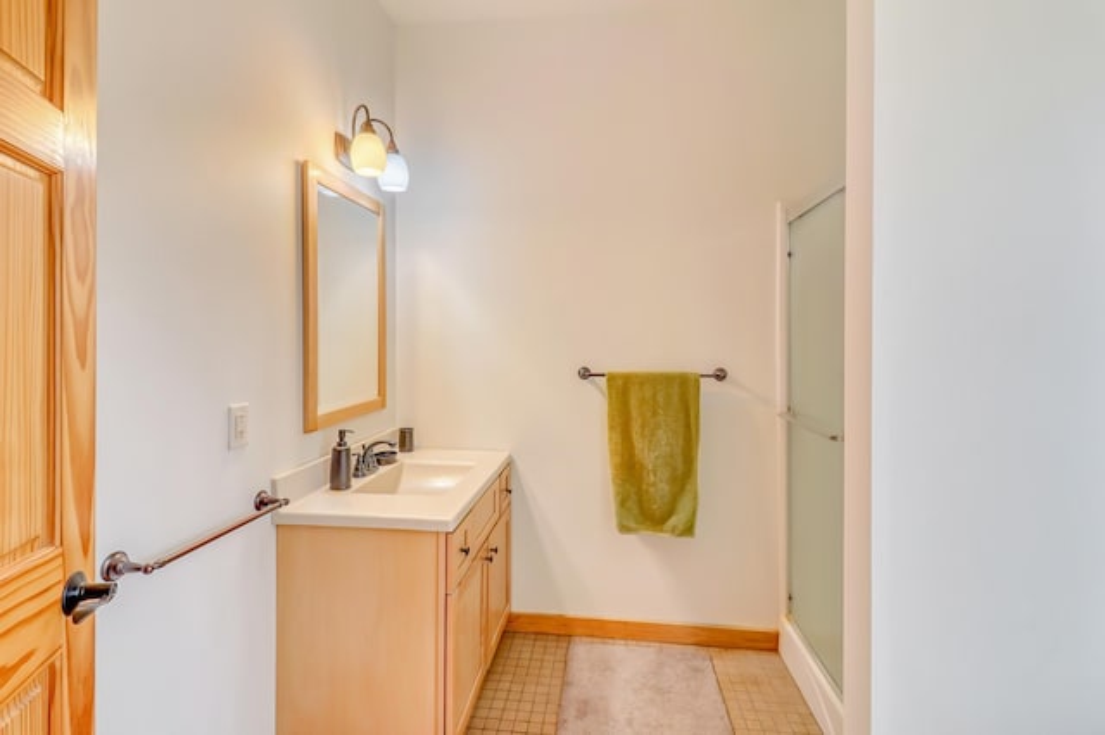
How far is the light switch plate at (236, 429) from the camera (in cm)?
139.2
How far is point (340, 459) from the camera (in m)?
1.754
